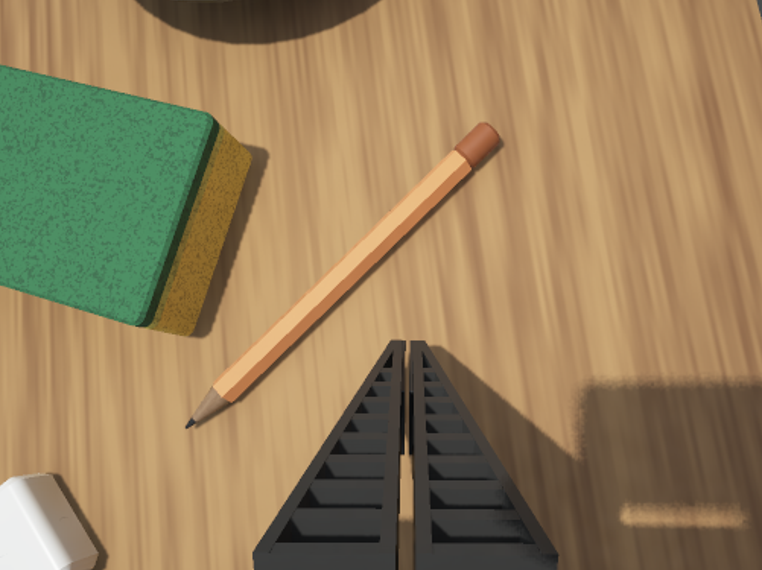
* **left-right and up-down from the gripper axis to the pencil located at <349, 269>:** left 16 millimeters; up 22 millimeters
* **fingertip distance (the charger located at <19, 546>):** 112 millimeters
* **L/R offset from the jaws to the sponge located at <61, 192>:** left 92 millimeters
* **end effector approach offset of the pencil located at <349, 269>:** 18 millimeters
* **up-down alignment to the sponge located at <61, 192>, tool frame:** up 43 millimeters
